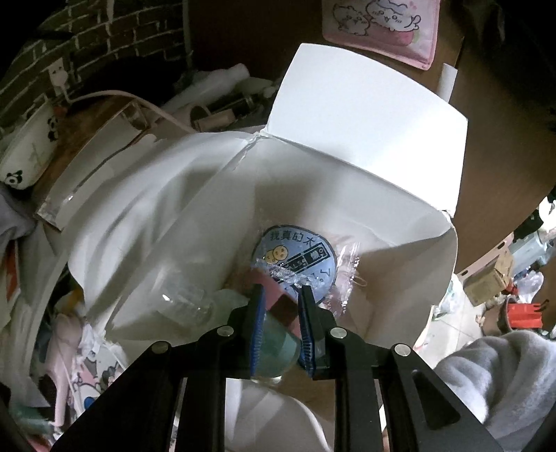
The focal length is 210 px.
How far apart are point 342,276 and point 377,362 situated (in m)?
0.124

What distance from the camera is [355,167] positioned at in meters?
0.119

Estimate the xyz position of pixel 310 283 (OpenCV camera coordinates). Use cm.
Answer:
(2.3, 3.3, 15.1)

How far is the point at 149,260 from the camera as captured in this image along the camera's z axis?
0.295 ft

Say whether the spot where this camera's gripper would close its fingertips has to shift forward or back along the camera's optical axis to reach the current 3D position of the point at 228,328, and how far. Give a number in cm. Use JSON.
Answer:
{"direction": "back", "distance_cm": 4.8}

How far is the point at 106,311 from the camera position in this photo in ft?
0.241

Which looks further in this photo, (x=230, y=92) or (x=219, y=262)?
(x=230, y=92)

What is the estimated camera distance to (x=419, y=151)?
10.3 cm

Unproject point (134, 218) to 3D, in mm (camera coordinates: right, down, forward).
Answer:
(-76, -10, 94)

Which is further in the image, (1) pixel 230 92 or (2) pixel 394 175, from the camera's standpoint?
(1) pixel 230 92

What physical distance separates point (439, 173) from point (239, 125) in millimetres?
261

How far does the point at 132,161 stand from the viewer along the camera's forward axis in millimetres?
170

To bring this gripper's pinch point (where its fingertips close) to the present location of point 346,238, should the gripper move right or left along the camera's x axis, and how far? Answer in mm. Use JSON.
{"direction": "right", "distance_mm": 60}

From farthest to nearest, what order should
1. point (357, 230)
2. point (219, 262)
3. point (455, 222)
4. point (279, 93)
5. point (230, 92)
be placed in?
1. point (455, 222)
2. point (230, 92)
3. point (357, 230)
4. point (219, 262)
5. point (279, 93)

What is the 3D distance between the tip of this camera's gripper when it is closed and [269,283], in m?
0.013

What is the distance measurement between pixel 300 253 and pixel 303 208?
3.7 centimetres

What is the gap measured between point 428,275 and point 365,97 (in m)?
0.117

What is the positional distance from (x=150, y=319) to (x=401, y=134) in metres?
0.182

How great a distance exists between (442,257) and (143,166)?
0.702 ft

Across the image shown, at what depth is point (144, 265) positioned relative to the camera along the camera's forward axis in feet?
0.287

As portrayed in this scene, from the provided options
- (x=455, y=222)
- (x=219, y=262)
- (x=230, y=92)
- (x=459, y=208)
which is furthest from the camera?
(x=455, y=222)

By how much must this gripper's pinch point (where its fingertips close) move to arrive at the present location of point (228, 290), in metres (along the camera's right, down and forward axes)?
(-0.032, 0.000, 0.005)

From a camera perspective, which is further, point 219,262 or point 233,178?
point 219,262

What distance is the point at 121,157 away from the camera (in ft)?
0.551

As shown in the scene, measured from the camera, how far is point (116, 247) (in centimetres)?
8.6

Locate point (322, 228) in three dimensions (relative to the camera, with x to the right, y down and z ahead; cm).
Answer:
(3.7, -0.8, 17.8)

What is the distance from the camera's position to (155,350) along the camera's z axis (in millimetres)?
65
